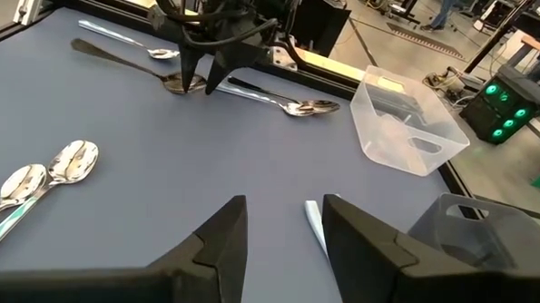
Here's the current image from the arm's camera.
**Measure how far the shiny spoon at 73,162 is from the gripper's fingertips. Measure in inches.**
10.6 in.

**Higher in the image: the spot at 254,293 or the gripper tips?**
The gripper tips.

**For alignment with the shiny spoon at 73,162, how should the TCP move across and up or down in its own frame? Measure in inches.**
Left by 7.6 in, then down by 1.9 in.

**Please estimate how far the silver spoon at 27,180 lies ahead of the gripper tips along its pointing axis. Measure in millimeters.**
153 mm.

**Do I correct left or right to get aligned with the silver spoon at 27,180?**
Left.

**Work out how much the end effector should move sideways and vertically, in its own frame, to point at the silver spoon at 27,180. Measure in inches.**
Left by 8.6 in, then down by 2.1 in.

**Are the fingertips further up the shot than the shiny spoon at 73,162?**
No.

